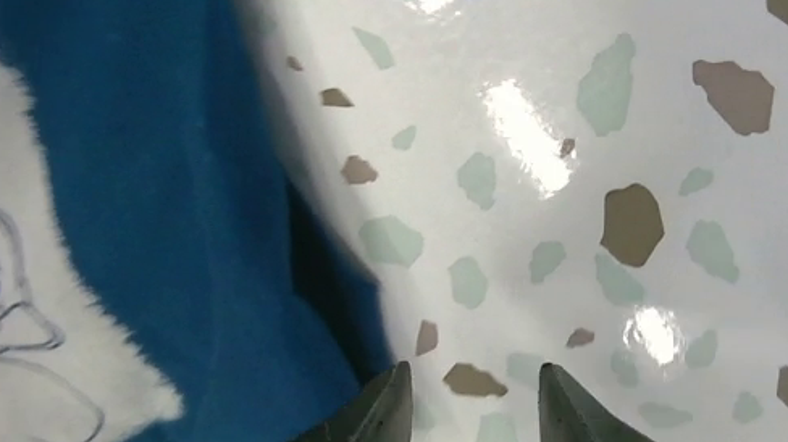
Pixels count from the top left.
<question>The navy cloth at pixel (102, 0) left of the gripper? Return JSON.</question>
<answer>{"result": true}</answer>
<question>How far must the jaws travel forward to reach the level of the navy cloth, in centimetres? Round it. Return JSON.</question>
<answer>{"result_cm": 7}</answer>
